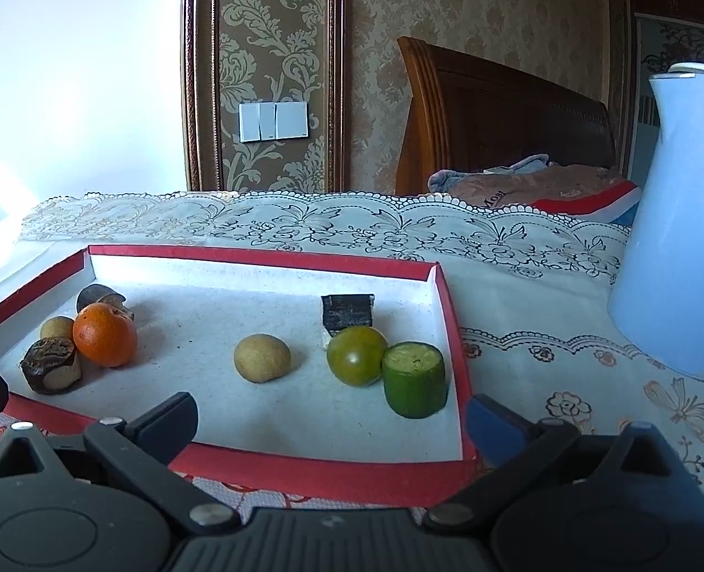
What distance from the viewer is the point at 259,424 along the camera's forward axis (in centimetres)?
19.4

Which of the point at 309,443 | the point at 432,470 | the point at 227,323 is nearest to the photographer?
the point at 432,470

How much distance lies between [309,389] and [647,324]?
25.7cm

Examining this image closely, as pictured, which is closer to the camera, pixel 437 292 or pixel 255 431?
pixel 255 431

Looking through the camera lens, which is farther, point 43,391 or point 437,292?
point 437,292

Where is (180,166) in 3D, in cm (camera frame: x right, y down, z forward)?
(-37.8, -26.8, 82.7)

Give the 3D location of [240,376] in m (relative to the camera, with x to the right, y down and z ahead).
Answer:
(-0.065, 0.052, 0.227)

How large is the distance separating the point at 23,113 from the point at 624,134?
327.7cm

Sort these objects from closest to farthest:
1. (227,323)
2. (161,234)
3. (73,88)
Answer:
(227,323)
(161,234)
(73,88)

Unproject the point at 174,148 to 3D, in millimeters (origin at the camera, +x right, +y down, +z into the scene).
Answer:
(-386, -305, 804)

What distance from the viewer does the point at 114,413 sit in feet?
0.624

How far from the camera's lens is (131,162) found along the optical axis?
77.6cm

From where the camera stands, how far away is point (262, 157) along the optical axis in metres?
0.904

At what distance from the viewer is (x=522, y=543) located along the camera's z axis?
0.046 metres

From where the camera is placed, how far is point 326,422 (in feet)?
0.649

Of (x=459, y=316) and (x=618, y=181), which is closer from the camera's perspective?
(x=459, y=316)

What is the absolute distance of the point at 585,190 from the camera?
1.247 metres

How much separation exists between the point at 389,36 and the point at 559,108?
0.994 meters

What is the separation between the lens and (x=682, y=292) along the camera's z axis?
0.227 m

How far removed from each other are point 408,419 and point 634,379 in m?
0.165

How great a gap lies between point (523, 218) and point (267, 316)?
1.277ft

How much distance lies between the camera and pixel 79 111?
26.25 inches

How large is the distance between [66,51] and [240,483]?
907mm
